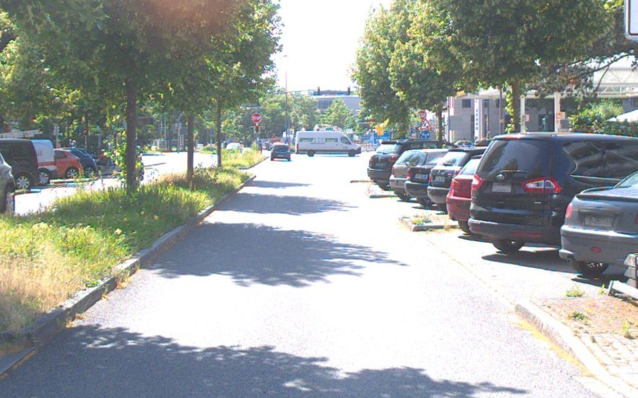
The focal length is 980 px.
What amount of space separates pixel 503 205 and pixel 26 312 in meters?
7.67

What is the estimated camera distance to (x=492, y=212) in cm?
1367

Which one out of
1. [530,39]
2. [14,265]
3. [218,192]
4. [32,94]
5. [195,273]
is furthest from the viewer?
[32,94]

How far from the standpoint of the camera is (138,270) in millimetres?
11361

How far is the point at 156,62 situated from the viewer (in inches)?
745

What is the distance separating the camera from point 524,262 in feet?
41.2

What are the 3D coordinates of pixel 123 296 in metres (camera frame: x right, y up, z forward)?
(-1.88, -0.89, 9.56)

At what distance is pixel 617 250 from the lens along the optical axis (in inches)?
428

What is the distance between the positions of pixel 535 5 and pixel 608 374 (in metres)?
13.8

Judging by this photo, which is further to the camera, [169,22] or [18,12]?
[169,22]

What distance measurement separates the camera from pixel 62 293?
338 inches

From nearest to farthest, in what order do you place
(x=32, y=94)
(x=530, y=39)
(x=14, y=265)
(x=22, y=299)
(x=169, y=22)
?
(x=22, y=299) → (x=14, y=265) → (x=169, y=22) → (x=530, y=39) → (x=32, y=94)

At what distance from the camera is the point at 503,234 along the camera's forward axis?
1449 cm

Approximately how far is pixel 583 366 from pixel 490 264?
5.60m

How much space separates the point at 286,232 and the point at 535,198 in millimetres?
4900

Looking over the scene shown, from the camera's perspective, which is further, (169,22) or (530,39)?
(530,39)

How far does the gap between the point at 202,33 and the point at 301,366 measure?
13144 mm

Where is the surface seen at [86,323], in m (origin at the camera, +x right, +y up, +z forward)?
(-1.88, -0.96, 8.08)

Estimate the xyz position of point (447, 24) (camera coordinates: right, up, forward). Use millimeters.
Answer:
(2661, 3436, 20041)

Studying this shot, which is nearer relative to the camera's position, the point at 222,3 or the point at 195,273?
the point at 195,273

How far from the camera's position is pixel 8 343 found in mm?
7046

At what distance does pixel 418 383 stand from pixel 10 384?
2.51 m

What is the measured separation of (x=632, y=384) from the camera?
20.6ft
